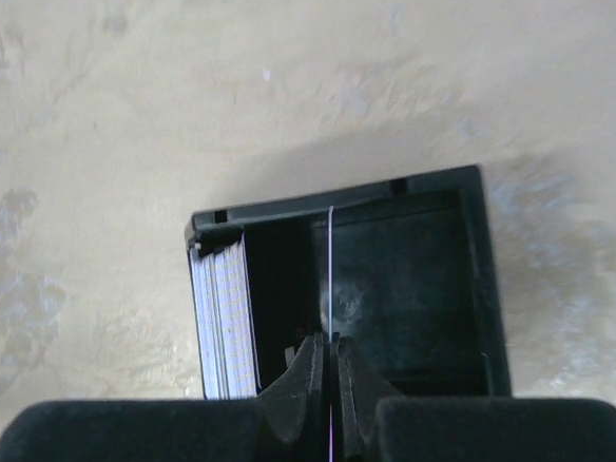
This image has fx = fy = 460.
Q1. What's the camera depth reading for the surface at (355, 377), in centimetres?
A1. 10.0 centimetres, roughly.

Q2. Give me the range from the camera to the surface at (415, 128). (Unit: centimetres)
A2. Somewhere near 27.3 centimetres.

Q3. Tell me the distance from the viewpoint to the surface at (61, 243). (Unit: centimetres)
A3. That's 37.0 centimetres.

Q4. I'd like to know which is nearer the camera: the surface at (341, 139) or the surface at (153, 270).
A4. The surface at (341, 139) is closer to the camera.

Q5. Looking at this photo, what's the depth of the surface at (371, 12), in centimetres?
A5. Roughly 28.4 centimetres.

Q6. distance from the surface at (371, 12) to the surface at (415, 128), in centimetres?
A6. About 7.9 centimetres.

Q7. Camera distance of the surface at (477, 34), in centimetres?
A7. About 26.1 centimetres from the camera.

